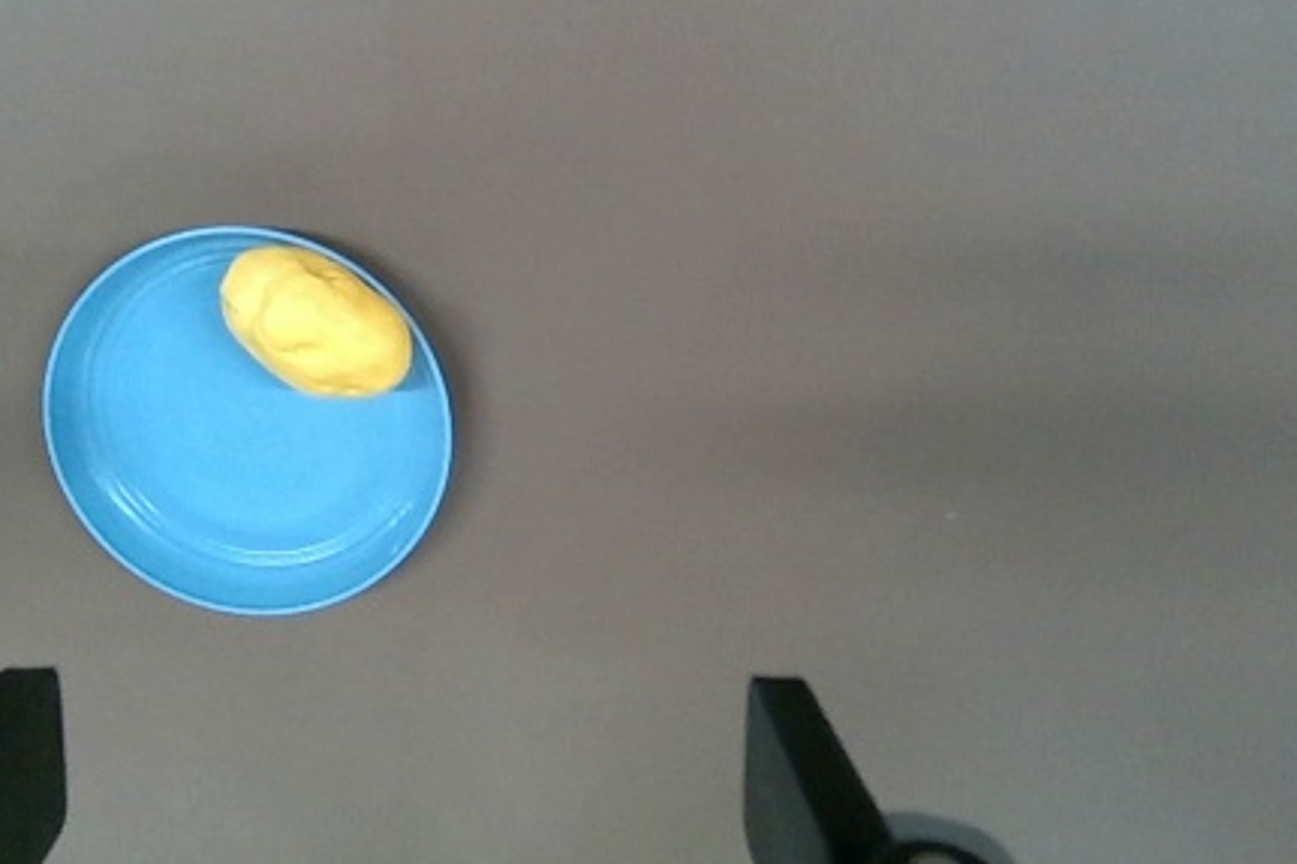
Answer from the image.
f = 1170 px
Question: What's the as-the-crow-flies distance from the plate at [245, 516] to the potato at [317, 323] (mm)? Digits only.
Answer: 137

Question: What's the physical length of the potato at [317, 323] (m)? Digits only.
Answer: 0.091

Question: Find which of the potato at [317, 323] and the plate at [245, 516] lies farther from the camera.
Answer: plate

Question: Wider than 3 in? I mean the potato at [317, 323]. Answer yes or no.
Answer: no

